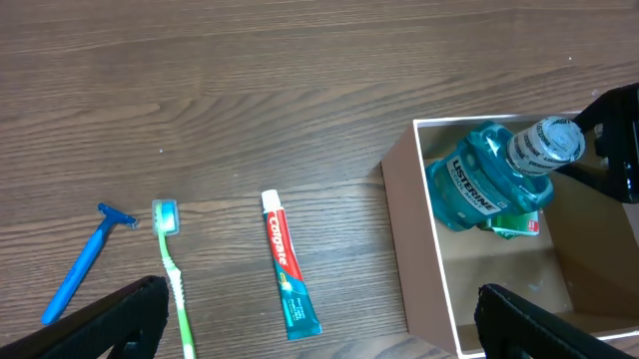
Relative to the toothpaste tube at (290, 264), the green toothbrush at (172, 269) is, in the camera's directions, 11.4 cm left, 0.6 cm down and 0.2 cm forward.
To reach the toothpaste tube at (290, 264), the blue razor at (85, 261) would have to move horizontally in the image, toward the right.
